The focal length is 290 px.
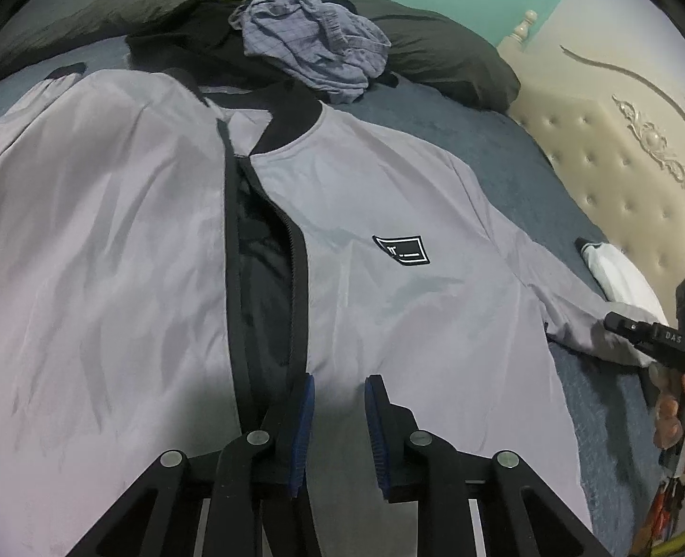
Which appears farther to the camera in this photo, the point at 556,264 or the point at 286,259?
the point at 556,264

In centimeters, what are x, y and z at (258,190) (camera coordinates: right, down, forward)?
(-5.9, -6.3, 19.1)

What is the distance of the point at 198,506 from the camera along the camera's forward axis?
0.182 ft

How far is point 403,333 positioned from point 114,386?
160 mm

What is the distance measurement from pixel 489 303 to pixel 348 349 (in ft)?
0.44

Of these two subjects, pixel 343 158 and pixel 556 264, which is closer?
pixel 343 158

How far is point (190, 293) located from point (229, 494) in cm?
10.0

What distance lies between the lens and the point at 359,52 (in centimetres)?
38.4

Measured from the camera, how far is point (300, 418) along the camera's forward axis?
86 mm

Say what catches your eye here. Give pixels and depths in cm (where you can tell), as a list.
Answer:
- light grey jacket (384, 290): 18.8 cm
- crumpled blue checked garment (308, 44)
- bed (502, 142): 68.5 cm

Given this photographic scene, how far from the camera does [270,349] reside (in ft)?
0.46

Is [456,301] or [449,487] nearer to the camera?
[449,487]

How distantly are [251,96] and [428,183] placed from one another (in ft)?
0.74

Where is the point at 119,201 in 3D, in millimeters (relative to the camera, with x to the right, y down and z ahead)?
(-116, -43, 115)

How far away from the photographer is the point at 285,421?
8.3 cm

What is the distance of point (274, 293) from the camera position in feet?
0.51

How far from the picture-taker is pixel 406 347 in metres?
0.17

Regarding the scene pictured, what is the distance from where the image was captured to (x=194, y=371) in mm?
114
